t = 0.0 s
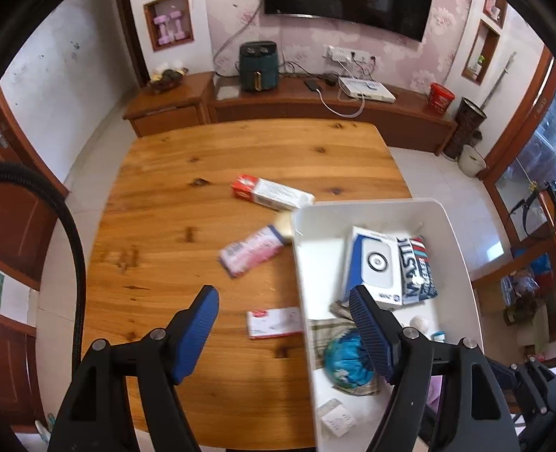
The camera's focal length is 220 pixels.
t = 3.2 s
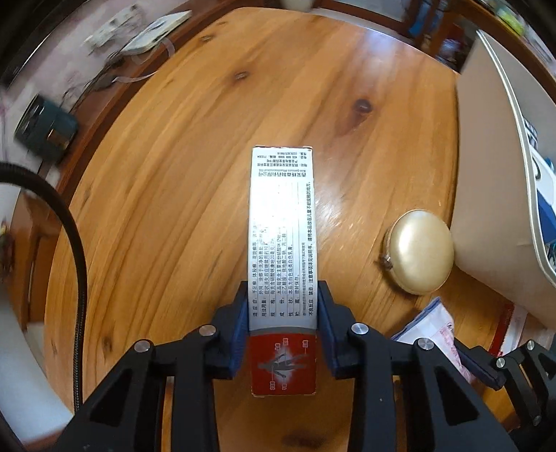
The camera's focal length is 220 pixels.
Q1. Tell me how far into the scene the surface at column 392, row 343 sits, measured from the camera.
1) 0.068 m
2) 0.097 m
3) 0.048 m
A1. 1

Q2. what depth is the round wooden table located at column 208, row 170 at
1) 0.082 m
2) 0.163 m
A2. 2

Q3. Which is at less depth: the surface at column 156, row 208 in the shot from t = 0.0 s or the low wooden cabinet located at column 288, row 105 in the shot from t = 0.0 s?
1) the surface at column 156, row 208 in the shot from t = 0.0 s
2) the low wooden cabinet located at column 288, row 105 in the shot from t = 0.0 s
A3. 1

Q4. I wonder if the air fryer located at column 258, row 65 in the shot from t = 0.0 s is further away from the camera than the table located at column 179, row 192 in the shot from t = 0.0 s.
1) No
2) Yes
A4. 2

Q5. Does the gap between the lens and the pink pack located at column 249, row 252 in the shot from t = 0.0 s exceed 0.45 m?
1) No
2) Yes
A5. 1

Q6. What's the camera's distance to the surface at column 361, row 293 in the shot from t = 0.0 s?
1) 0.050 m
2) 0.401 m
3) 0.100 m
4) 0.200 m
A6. 3

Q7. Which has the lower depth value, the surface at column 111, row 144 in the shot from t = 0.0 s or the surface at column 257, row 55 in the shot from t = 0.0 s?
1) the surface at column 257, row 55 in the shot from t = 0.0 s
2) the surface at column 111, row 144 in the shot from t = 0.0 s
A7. 1

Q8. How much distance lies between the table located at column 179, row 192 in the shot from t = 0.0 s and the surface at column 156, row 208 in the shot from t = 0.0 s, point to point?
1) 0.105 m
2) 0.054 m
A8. 2

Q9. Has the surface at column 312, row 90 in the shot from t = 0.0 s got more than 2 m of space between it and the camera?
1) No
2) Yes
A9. 1

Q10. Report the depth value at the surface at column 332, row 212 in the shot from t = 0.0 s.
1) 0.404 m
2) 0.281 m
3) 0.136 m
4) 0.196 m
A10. 2

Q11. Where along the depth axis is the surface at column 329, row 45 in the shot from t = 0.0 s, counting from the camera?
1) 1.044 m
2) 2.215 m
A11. 1

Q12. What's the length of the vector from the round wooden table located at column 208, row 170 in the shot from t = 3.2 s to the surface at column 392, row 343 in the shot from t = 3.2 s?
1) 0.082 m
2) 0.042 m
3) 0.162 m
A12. 3

